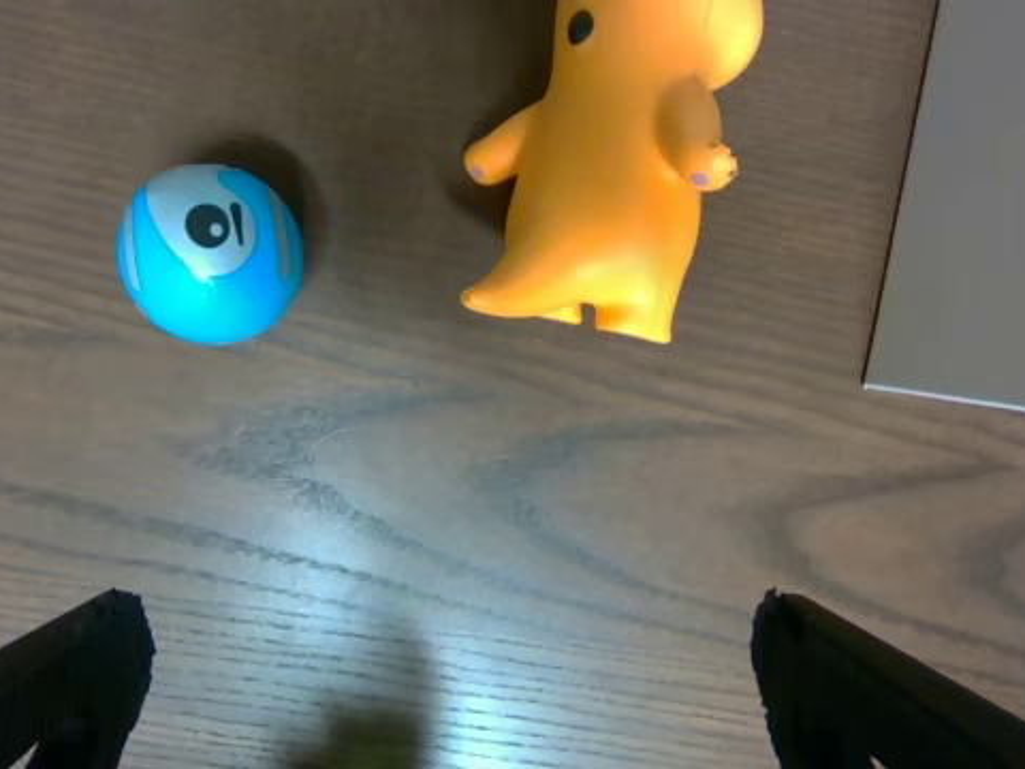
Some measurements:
### With the gripper camera view in mind, would the blue ball be wider than 28 millimeters?
A) No
B) Yes
B) Yes

### Which way across the photo must the blue ball be dragged so that it reaches the yellow toy? Pick right or left.
A) right
B) left
A) right

